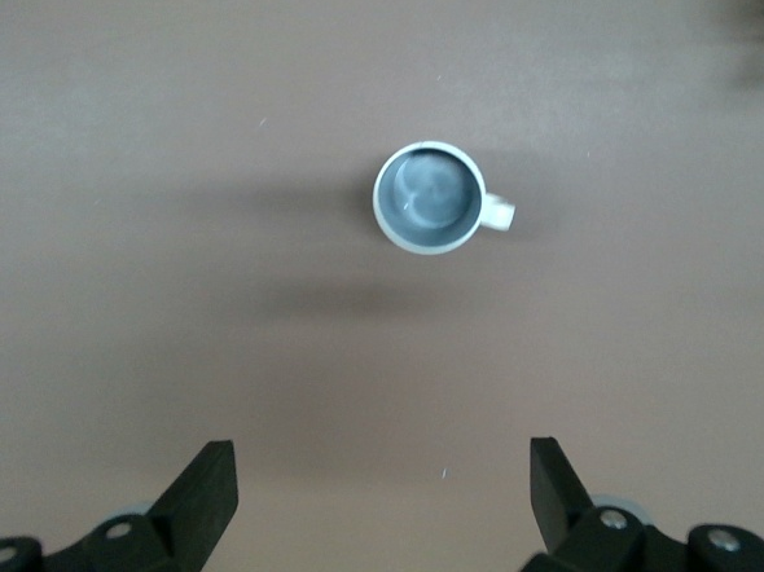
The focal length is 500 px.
How much left-right adjustment before the fingers are lined up with the cup near column 433, row 202?
(1) left 1.1 inches (2) right 1.1 inches
-> 2
From the tips of the fingers, how far forward along the approach axis is the cup near column 433, row 202?
(1) 4.9 inches (2) 7.7 inches (3) 12.1 inches (4) 3.1 inches
-> 3
